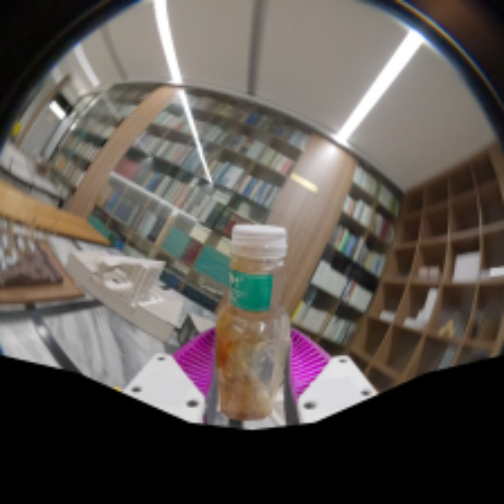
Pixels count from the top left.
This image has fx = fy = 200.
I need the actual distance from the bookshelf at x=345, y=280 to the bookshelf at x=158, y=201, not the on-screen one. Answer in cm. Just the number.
243.1

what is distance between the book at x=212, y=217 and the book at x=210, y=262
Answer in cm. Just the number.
49.9

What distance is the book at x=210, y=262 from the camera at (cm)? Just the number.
208.6

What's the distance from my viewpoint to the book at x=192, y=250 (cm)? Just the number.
208.6

